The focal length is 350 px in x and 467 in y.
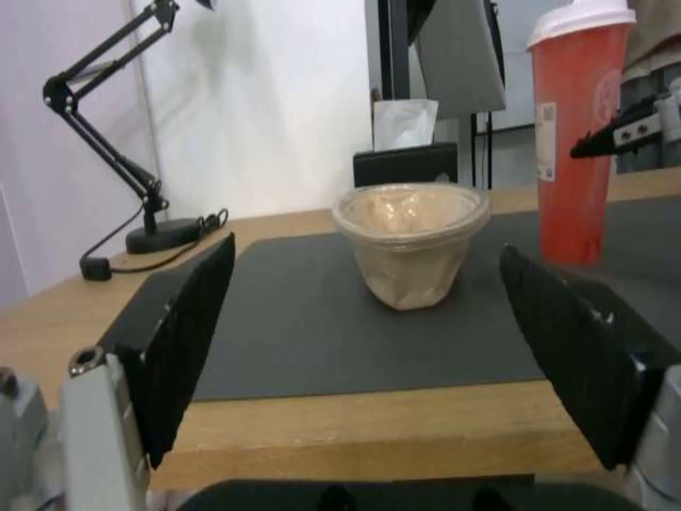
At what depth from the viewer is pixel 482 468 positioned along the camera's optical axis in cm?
19.7

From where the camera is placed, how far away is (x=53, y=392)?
27.7 cm

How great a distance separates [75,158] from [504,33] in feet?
8.375

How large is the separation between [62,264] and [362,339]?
957 mm

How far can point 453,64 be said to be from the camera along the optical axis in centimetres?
176.9

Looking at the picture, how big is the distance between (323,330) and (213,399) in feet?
0.339

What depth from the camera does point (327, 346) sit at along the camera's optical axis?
0.285m

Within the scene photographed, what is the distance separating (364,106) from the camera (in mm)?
797

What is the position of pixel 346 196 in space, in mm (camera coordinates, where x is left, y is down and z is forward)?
(-8, -51, 394)

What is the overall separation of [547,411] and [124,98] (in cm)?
93.7

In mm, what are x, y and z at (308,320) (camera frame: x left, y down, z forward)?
(29, 45, 329)

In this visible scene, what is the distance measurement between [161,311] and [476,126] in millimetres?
2699

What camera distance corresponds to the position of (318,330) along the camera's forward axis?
1.019ft

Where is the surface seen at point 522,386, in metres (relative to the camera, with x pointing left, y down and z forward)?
(-0.116, 0.061, 0.218)

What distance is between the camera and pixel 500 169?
2.754 meters

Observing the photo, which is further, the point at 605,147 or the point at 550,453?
the point at 605,147

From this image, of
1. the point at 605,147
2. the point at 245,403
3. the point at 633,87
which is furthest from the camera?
the point at 633,87

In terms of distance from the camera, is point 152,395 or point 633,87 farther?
point 633,87

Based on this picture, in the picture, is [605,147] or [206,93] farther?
[206,93]

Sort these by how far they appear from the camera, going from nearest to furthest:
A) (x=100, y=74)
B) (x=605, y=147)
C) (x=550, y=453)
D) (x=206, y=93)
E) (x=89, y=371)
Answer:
(x=89, y=371) → (x=550, y=453) → (x=605, y=147) → (x=100, y=74) → (x=206, y=93)

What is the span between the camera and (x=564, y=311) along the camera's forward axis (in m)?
0.093

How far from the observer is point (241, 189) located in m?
0.856

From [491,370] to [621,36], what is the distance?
0.860 feet
